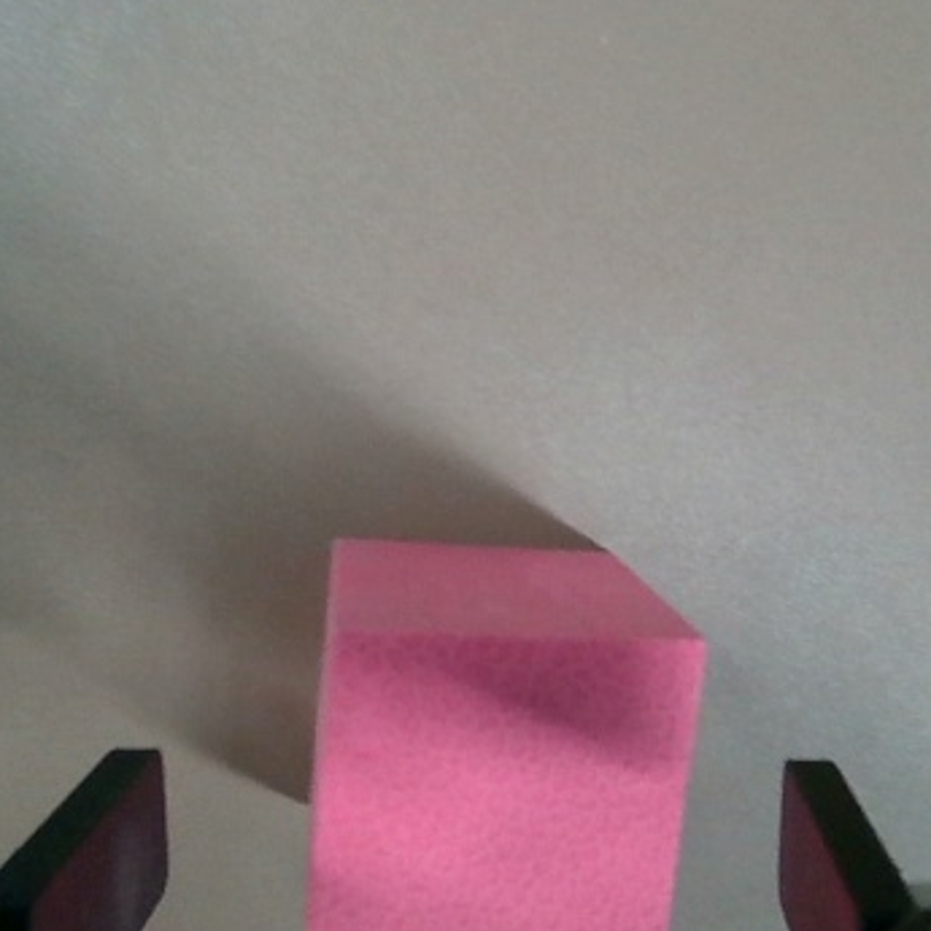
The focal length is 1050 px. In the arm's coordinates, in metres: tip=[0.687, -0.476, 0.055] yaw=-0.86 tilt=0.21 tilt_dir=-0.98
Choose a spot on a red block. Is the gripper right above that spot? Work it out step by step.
Red block: pixel (497, 800)
Going straight down, the gripper lands at: (474, 811)
Offset right in the image ≈ 0.003 m
Offset up in the image ≈ 0.004 m
Image right, in the arm's axes = (cos(yaw), sin(yaw)) = (cos(-0.86), sin(-0.86)) = (0.652, -0.758)
Image up, in the arm's axes = (-sin(yaw), cos(yaw)) = (0.758, 0.652)
Move = offset right × image right + offset up × image up = 0.003 × (0.652, -0.758) + 0.004 × (0.758, 0.652) = (0.005, 0.000) m
Goal = tip + move = (0.687, -0.476) + (0.005, 0.000) = (0.692, -0.476) m
Length of the move = √(0.005² + 0.000²) = 0.005 m
Lined up (within 0.02 m)? 0.005 < 0.02, so yes
